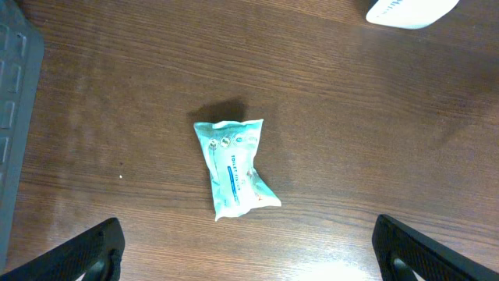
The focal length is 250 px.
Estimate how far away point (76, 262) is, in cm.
7.0
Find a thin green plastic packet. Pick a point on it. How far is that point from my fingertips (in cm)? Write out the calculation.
Where the fingertips would meet: pixel (247, 230), depth ≈ 9.5 cm
Thin green plastic packet: pixel (229, 137), depth ≈ 29.3 cm
Forward = object depth − fingertip depth = 29.3 − 9.5 = 19.8 cm
Right of the fingertips ≈ -2.3 cm
Down from the fingertips ≈ -3.8 cm
Straight-line distance = √(forward² + right² + down²) = √(19.8² + (-2.3)² + (-3.8)²) = 20.3 cm
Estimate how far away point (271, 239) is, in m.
0.34
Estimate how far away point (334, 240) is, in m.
0.35
